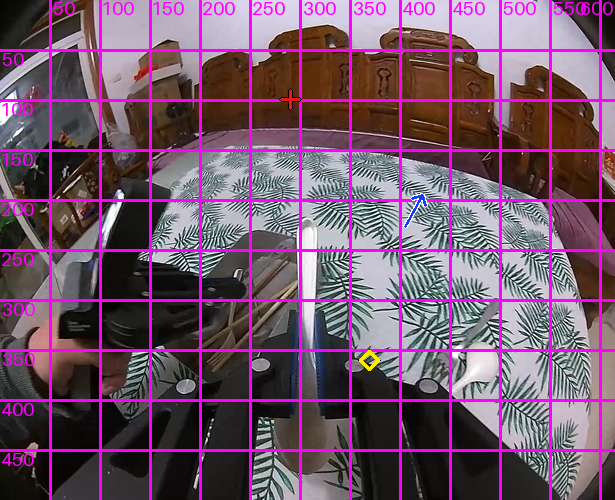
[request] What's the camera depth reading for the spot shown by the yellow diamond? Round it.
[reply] I'd say 24 cm.
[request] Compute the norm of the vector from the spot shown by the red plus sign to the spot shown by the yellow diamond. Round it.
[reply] They're about 148 cm apart.
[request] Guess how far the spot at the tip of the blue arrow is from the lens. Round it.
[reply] It's about 46 cm away.
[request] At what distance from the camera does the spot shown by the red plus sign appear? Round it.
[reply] Close to 127 cm.
